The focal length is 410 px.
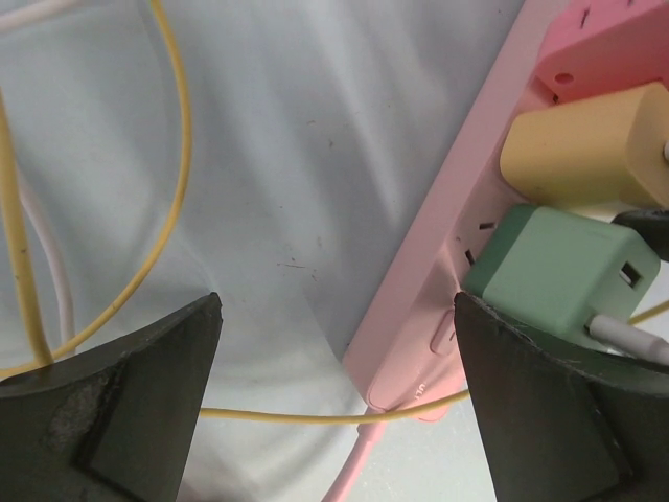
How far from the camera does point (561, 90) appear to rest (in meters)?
0.141

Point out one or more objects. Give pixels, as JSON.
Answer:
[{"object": "yellow cable", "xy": [185, 157]}]

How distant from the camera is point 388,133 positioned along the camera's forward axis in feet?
0.532

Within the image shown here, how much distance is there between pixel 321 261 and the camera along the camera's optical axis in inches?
6.45

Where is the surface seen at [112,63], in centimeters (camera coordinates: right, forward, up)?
(-6.9, 12.7, 5.7)

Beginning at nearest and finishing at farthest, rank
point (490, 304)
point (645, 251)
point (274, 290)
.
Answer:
point (645, 251) < point (490, 304) < point (274, 290)

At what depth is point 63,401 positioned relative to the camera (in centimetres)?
6.8

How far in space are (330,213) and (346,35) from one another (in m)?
0.066

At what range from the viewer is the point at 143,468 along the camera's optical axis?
0.312 ft

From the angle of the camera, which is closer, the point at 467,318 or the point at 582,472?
the point at 582,472

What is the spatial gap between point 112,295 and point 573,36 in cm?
17.4

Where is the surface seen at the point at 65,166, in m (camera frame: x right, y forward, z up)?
(-0.085, 0.128, 0.025)

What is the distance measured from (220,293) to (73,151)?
2.61 inches

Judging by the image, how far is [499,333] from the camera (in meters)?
0.105

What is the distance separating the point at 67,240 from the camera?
0.435 ft

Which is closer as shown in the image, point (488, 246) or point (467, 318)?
point (467, 318)

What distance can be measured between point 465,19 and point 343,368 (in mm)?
153

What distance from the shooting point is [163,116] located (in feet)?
0.441
